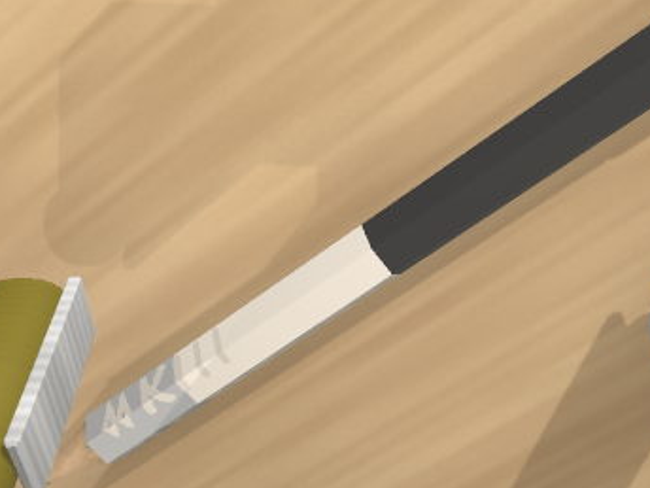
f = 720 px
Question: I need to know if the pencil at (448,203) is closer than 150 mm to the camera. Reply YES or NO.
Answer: YES

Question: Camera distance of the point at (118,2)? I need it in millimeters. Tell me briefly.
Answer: Looks like 95 mm.

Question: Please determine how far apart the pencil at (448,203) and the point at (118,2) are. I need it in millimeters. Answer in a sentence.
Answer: It comes to 53 mm.

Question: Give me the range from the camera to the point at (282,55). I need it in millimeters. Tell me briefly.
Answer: Around 97 mm.

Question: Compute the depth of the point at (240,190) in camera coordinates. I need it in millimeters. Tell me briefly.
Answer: Depth: 105 mm.

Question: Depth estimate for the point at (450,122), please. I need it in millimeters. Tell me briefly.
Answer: Looks like 100 mm.

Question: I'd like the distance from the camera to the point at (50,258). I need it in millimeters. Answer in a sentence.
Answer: The camera is 112 mm from the point at (50,258).

